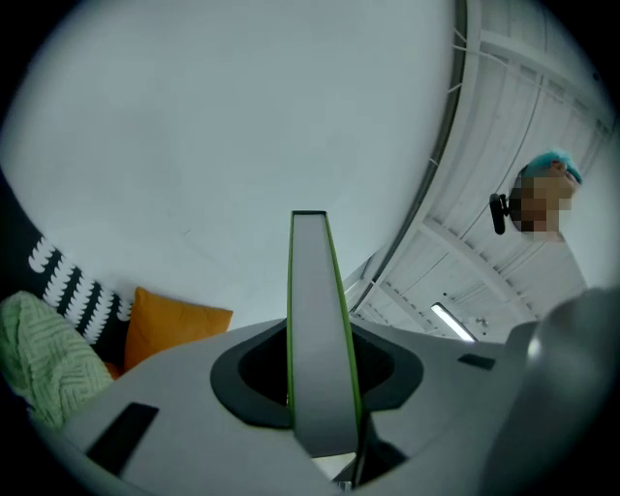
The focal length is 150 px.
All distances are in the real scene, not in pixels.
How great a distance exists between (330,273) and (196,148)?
33.5cm

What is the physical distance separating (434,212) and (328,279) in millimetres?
2062

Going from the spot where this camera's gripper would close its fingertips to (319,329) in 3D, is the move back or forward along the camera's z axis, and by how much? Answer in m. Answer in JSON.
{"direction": "back", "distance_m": 0.034}

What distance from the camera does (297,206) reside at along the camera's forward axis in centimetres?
48.0

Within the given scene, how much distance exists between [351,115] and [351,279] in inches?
97.62

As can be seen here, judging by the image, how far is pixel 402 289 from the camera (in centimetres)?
267.6

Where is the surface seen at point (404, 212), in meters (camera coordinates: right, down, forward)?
(1.064, -0.387, 1.494)

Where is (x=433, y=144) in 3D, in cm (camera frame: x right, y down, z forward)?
(109.7, -91.7, 92.6)

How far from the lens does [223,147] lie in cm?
24.1

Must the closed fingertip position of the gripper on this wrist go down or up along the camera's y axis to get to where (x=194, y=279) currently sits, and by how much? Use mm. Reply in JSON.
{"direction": "down", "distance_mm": 49}

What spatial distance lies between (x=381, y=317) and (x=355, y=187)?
15.532 feet

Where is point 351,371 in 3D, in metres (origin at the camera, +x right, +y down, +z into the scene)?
(0.020, 0.065, 0.061)

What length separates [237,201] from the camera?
0.340 m

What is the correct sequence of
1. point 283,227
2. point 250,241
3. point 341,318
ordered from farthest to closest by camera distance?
1. point 283,227
2. point 250,241
3. point 341,318

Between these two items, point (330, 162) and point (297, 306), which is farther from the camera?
point (330, 162)

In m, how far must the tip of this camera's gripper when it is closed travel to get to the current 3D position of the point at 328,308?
0.031

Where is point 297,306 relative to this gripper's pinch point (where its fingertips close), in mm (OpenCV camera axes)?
(-16, -17, -25)

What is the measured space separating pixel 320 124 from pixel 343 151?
0.139 metres

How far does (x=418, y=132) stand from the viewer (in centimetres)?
64.7

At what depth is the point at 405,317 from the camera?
9.876ft

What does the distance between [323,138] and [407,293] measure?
3.197 meters

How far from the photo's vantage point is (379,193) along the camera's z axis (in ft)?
2.611

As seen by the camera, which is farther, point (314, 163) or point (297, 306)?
point (314, 163)

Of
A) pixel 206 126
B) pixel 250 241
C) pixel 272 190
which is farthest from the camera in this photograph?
pixel 250 241

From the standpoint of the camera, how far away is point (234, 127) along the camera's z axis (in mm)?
228

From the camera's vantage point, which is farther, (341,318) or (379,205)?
(379,205)

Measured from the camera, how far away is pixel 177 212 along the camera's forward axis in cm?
25.2
